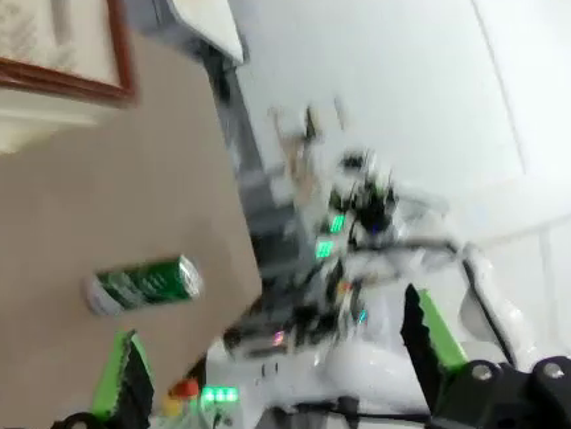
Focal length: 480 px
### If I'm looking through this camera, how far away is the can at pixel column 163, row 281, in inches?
about 19.9 in

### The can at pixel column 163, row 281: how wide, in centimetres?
about 4.4 cm

